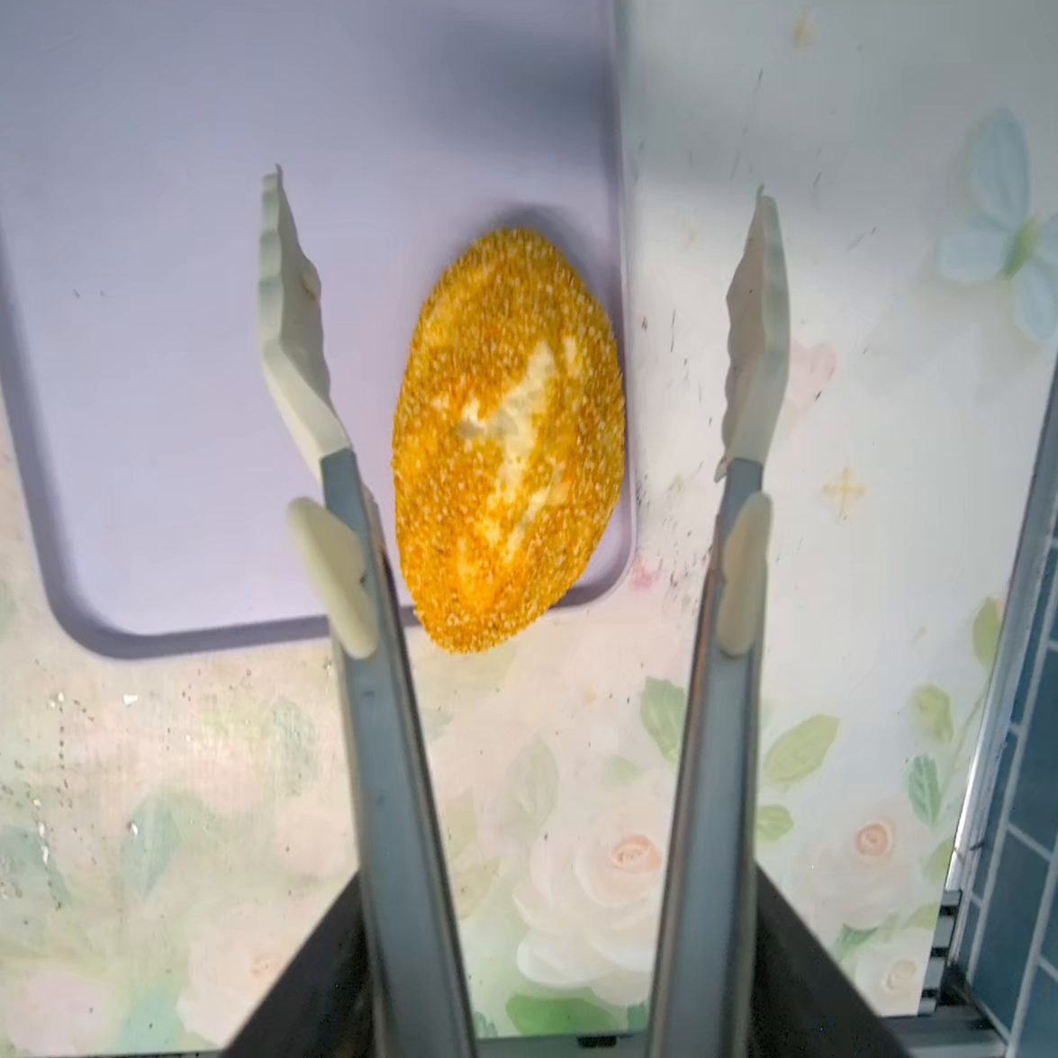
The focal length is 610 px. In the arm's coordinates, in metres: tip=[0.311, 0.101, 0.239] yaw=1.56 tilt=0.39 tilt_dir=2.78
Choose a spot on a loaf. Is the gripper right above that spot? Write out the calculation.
Loaf: at (512, 434)
Going straight down, the gripper lands at: (484, 626)
Offset right in the image ≈ 0.010 m
Offset up in the image ≈ 0.075 m
Image right, in the arm's axes = (cos(yaw), sin(yaw)) = (cos(1.56), sin(1.56)) = (0.011, 1.000)
Image up, in the arm's axes = (-sin(yaw), cos(yaw)) = (-1.000, 0.011)
Move = offset right * image right + offset up * image up = 0.010 * (0.011, 1.000) + 0.075 * (-1.000, 0.011) = (-0.075, 0.011) m
Goal = tip + move = (0.311, 0.101) + (-0.075, 0.011) = (0.236, 0.112) m
Length of the move = sqrt((-0.075)^2 + 0.011^2) = 0.076 m
Lined up (within 0.02 m)? 0.076 >= 0.02, so no
